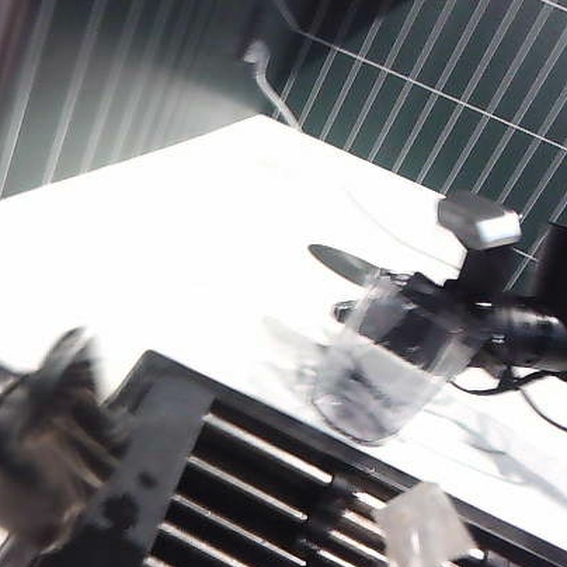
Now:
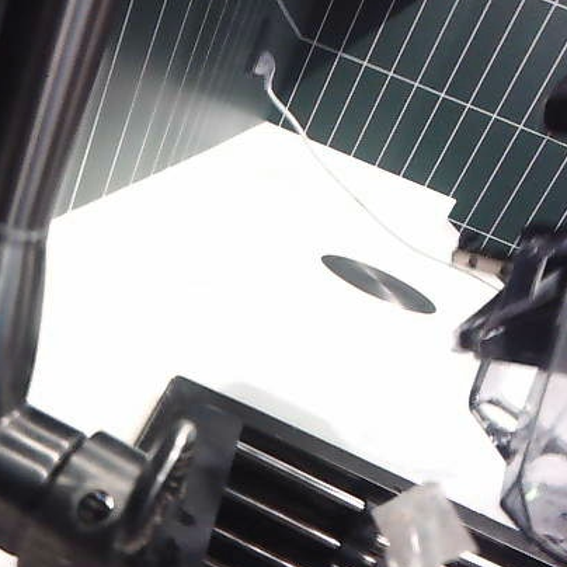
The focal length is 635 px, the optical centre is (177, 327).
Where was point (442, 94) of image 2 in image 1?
[439, 92]
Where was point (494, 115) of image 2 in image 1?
[488, 114]
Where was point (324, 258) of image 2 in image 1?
[312, 247]
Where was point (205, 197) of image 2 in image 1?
[194, 184]
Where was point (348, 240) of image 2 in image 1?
[336, 232]
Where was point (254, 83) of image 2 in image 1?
[246, 71]
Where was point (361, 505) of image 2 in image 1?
[327, 480]
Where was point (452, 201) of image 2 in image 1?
[441, 198]
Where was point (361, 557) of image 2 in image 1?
[328, 532]
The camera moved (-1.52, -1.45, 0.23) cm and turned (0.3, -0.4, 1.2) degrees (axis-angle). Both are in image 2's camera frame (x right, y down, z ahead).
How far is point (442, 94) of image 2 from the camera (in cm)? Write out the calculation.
Match in image 1: (439, 92)
Lens distortion: small
Without the rotation = (439, 92) rotated by (-0.3, 0.4, -1.2) degrees = (439, 90)
Parallax in y = 90 - 94 = -4 px, too small to triangulate
Depth ≈ 175.5 cm
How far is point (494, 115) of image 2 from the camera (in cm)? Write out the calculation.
Match in image 1: (488, 114)
Lens distortion: small
Without the rotation = (488, 114) rotated by (-0.3, 0.4, -1.2) degrees = (488, 110)
Parallax in x = 488 - 494 = -6 px, too small to triangulate
Depth ≈ 174.1 cm
